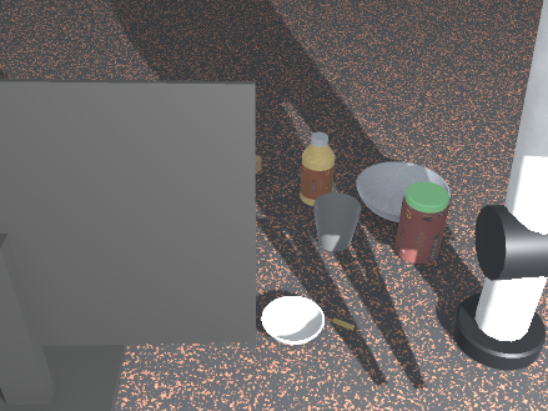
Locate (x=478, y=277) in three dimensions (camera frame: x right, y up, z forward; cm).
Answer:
(34.4, -12.2, 108.4)

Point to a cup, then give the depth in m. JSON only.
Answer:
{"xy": [338, 210], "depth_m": 1.154}

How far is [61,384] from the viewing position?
89.6cm

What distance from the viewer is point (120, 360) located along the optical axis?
0.93 m

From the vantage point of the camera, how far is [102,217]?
0.72 meters

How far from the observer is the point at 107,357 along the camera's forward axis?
3.057ft

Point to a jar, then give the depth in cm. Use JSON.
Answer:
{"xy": [422, 222], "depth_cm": 104.9}

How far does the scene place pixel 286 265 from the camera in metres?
1.10

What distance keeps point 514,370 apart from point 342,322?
0.26 metres

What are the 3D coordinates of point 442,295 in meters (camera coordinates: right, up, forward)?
(0.274, -0.146, 1.051)

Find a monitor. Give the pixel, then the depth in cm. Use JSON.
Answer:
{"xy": [71, 240], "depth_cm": 73.7}

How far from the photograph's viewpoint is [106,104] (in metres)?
0.64

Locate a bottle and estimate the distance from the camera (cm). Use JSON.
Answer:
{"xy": [316, 169], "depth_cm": 118.4}

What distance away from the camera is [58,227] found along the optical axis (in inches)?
28.56

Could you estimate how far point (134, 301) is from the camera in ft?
2.62
